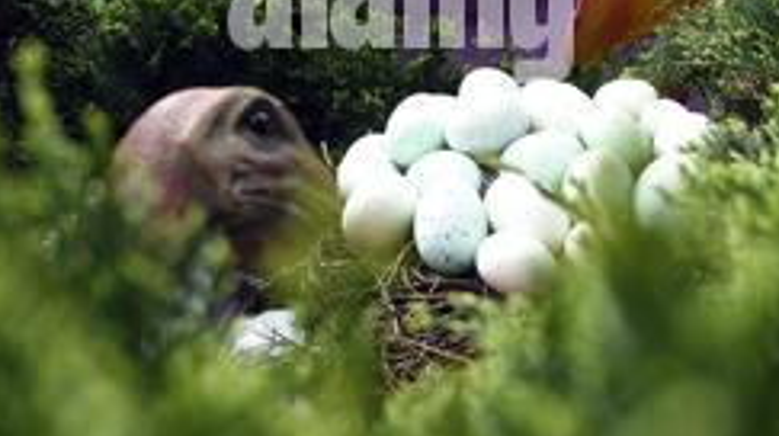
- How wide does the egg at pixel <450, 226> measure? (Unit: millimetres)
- Roughly 51 millimetres
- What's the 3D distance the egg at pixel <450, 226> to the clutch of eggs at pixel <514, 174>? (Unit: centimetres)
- Roughly 4.5 centimetres
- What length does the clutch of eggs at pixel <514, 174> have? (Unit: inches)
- Roughly 7.8 inches
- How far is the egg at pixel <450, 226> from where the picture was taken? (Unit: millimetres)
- Roughly 697 millimetres
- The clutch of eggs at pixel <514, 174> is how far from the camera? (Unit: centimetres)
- Roughly 71.1 centimetres
